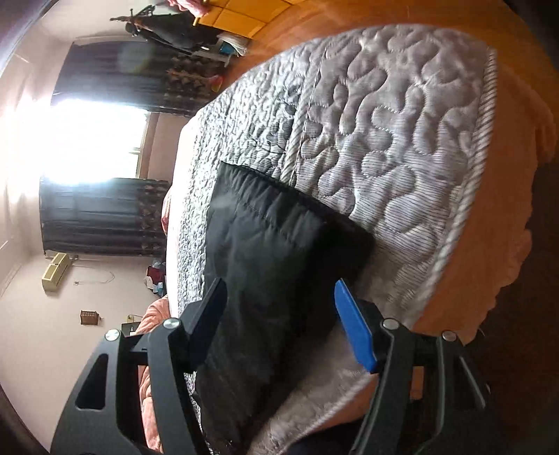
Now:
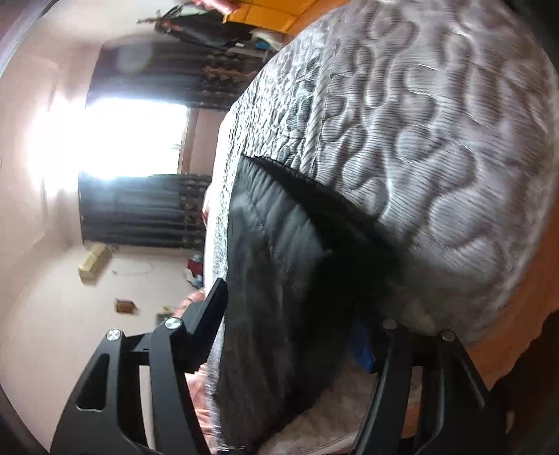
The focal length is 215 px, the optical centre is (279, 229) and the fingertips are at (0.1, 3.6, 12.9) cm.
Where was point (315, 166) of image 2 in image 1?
[295, 177]
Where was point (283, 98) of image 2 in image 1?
[262, 114]
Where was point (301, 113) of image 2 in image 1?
[282, 132]
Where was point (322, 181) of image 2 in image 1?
[301, 189]
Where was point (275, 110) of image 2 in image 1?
[253, 125]
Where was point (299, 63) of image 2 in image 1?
[278, 85]
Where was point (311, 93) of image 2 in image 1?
[292, 116]
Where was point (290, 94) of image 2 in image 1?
[269, 112]
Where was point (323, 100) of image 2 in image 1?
[303, 124]
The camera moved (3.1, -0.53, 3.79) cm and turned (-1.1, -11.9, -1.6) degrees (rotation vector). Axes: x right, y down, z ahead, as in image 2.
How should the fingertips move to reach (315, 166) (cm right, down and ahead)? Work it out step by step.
Match in image 1: (295, 177)
Lens distortion: small
Without the rotation = (295, 177) rotated by (1.1, 11.9, 1.6) degrees = (343, 172)
Parallax in x = 343 - 315 = 28 px
Pixels from centre = 343 - 279 = 64 px
Depth = (focal length * move right - pixels from centre * move ahead) / parallax = (215 * 3.1 - 64 * 3.79) / 28 = (666.5 - 242.56) / 28 = 423.94 / 28 = 15.1 cm
Right of the camera: about 2.6 cm
Down from the camera: about -4.6 cm
From the fingertips = (right, down, depth) - fingertips = (2.6, -4.6, 15.1) - (0.1, 3.6, 12.9) = (2.5, -8.2, 2.2) cm
Would closing now pinch that exact spot? no
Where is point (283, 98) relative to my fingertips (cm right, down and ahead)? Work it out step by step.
Match in image 1: (262, 114)
Lens distortion: too large to triangulate
Depth by eye: about 22.7 cm
Right of the camera: about 0.5 cm
Down from the camera: about -15.9 cm
From the fingertips = (right, down, depth) - fingertips = (0.5, -15.9, 22.7) - (0.1, 3.6, 12.9) = (0.4, -19.5, 9.8) cm
Would closing now pinch that exact spot? no
